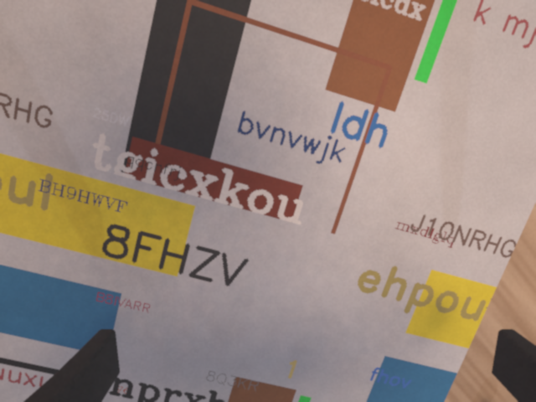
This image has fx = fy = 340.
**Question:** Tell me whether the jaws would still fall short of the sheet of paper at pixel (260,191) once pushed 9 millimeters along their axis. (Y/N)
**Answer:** Y

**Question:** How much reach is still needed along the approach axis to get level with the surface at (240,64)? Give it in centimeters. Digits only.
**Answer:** 2.1

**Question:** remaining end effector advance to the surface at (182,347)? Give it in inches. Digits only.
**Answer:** 0.8

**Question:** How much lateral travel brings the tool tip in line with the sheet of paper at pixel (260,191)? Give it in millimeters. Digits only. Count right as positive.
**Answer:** -13

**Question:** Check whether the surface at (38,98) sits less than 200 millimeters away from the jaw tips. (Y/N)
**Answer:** Y

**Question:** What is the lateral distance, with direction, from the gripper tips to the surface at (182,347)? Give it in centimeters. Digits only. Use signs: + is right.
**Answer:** -3.9

